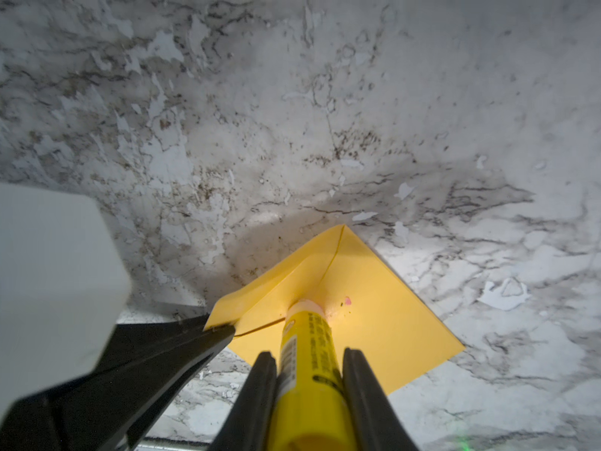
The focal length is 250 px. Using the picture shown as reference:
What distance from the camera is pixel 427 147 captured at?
11.3 cm

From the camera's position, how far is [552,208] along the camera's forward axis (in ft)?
0.39

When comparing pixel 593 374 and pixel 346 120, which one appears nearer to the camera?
pixel 346 120

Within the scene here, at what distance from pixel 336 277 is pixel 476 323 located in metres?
0.09

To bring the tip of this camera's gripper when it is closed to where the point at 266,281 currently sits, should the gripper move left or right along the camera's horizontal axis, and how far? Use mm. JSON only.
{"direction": "left", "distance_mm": 20}

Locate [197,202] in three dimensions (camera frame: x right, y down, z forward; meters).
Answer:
(-0.054, -0.011, 0.132)

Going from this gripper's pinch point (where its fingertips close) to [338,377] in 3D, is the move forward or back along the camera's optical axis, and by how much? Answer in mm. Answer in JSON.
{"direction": "back", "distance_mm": 21}

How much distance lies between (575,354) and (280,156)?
204 millimetres

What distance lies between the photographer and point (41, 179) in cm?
13.5

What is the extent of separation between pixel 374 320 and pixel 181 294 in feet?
0.38

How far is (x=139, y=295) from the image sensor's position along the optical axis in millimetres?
159

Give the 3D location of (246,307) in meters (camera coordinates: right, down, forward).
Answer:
(-0.031, 0.043, 0.144)

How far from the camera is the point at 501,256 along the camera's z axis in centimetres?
13.0

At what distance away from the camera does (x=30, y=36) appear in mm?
110

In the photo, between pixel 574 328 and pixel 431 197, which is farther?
pixel 574 328

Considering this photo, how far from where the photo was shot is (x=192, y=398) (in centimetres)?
19.2

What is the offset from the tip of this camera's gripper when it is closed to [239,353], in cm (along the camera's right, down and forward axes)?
(-4.1, 2.7, 6.8)

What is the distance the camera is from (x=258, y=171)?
12.4 cm

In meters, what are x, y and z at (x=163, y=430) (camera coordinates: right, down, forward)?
(-0.113, 0.157, 0.211)

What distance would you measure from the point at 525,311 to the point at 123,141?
229mm

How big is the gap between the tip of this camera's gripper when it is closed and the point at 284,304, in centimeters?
5.0

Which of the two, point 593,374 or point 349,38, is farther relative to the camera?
point 593,374

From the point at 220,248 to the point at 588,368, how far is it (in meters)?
0.23

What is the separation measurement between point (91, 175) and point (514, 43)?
200 millimetres

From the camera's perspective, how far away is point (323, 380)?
7.0 cm
